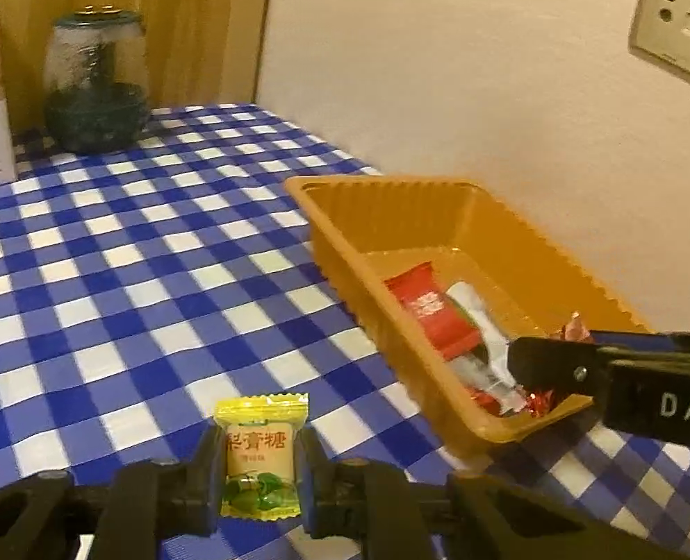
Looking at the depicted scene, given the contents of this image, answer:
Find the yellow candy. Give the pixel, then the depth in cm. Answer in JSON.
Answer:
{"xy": [260, 463], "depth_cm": 13.9}

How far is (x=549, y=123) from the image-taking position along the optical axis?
46.1 centimetres

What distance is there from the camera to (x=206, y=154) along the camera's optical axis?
585 millimetres

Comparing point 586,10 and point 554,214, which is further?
point 554,214

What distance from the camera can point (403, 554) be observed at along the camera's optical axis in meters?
0.067

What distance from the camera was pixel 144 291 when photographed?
1.194 ft

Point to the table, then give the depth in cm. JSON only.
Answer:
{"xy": [13, 318], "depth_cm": 30.8}

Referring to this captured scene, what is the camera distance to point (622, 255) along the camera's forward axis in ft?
1.432

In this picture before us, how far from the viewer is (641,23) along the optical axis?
356mm

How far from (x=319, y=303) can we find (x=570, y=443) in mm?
213

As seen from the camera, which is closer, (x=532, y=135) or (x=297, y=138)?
(x=532, y=135)

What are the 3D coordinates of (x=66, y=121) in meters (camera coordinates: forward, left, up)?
(0.499, 0.303, 0.184)

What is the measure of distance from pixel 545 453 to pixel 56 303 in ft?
1.163

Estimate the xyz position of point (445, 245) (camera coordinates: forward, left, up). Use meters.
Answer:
(0.509, -0.100, 0.035)

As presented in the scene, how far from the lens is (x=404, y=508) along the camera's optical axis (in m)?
0.082

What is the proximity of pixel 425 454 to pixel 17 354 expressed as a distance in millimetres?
266

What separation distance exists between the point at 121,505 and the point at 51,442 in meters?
0.211

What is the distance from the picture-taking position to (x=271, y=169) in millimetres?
585

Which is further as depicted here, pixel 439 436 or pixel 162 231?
pixel 162 231
